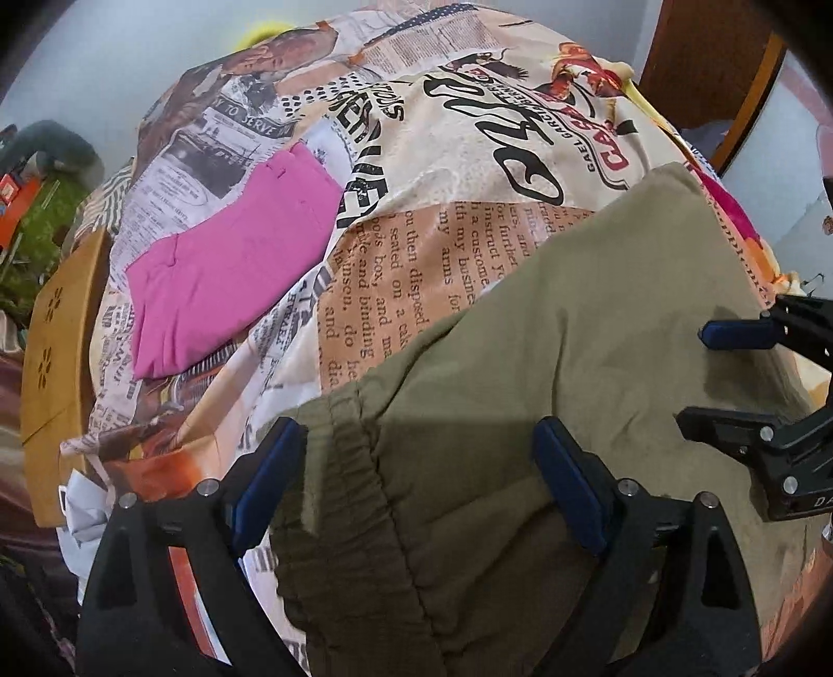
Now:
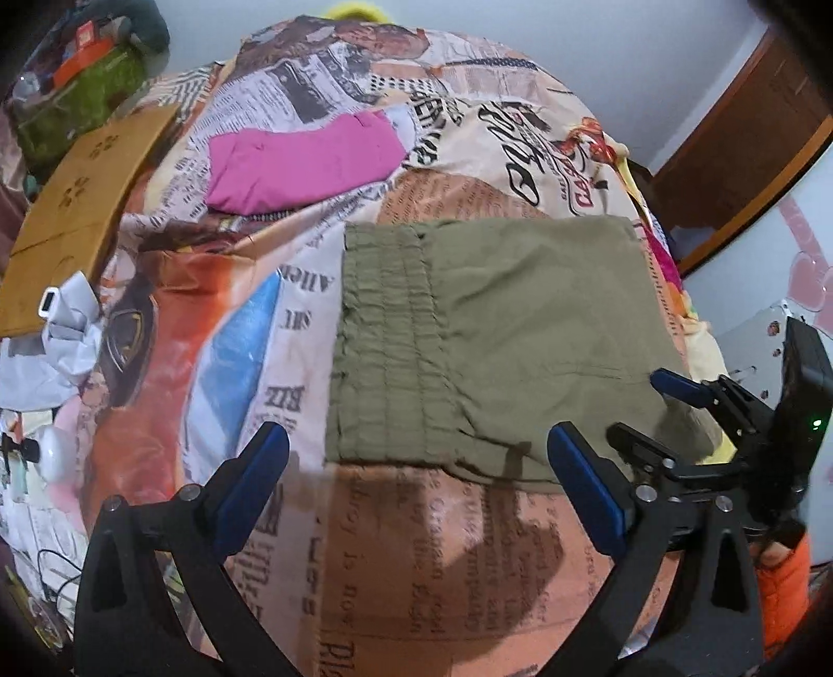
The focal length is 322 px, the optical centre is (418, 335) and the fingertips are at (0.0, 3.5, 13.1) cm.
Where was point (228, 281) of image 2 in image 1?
[196, 469]
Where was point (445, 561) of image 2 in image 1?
out of view
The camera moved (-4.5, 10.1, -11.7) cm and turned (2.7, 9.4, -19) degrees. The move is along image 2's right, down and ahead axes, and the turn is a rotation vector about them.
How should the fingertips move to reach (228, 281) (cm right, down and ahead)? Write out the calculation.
Match in image 1: (196, 469)
Lens distortion: too large to triangulate
Estimated depth ≈ 27.2 cm
Right of the camera ≈ -18.6 cm
Down from the camera ≈ -5.3 cm
From the fingertips = (right, down, depth) - fingertips = (-18.6, -5.3, 27.2) - (0.0, 3.5, 13.1) = (-18.6, -8.8, 14.1) cm
Is that point where the fingertips would close? no
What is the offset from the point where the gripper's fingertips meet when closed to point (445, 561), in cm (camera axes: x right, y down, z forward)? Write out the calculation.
Match in image 1: out of view, so can't triangulate
Estimated depth ≈ 12.0 cm
Right of the camera ≈ 1.3 cm
Down from the camera ≈ 10.4 cm
From the fingertips = (right, down, depth) - fingertips = (1.3, 10.4, 12.0) - (0.0, 3.5, 13.1) = (1.3, 6.9, -1.1) cm
Is that point where the fingertips would close? no
